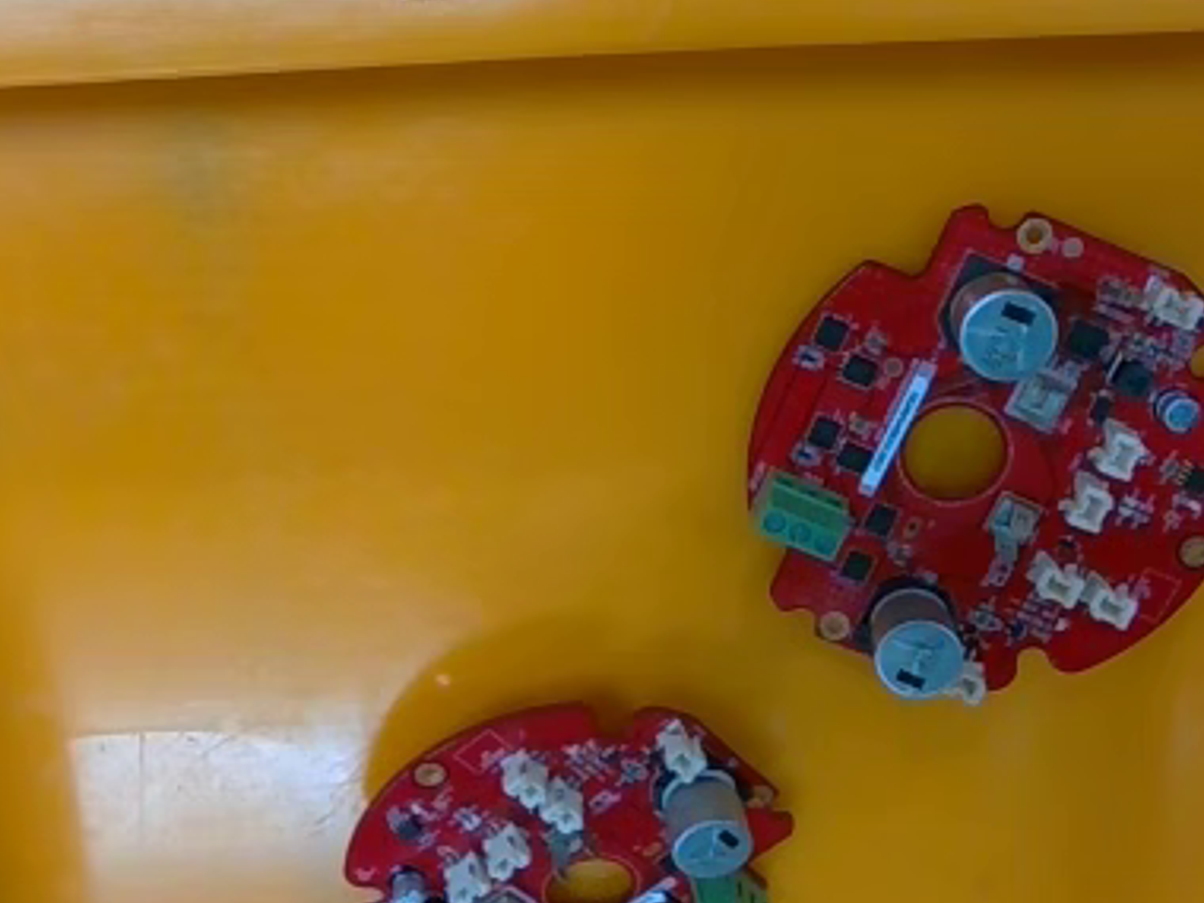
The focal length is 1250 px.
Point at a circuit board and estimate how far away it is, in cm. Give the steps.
Pixel: (1116, 486)
Endpoints: (941, 598), (1092, 239)
Size in pixels = √((1092 − 941)² + (598 − 239)²) = 389 px
Physical size ≈ 7.3 cm
Depth = focal length × physical size ÷ size in pixels = 1250 × 7.3 ÷ 389 = 23.5 cm
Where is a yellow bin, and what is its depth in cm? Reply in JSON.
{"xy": [340, 169], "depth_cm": 21.7}
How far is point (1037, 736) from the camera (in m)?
0.266
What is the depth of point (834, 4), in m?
0.148
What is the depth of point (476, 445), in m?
0.237
